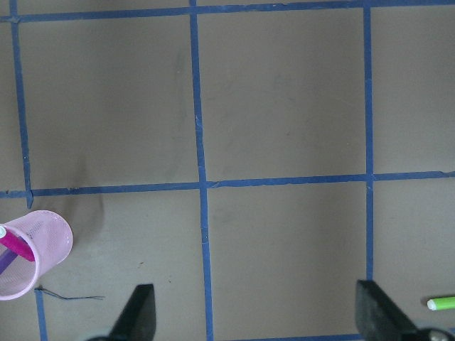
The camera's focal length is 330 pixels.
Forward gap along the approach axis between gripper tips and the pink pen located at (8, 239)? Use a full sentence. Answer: The fingertips would draw level with the pink pen located at (8, 239) after a forward move of 0.208 m.
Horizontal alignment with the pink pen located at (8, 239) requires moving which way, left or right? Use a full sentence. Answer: Aligning the TCP with the pink pen located at (8, 239) requires a shift to the left.
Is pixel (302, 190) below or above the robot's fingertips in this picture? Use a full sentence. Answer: Pixel (302, 190) appears above the robot's fingertips in the picture.
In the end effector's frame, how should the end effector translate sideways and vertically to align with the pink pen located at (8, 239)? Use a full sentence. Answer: To center the pink pen located at (8, 239) on the tool axis, the gripper moves 0.261 m to the left and 0.039 m down.
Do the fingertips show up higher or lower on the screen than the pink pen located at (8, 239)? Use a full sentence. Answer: The fingertips are lower in the image.
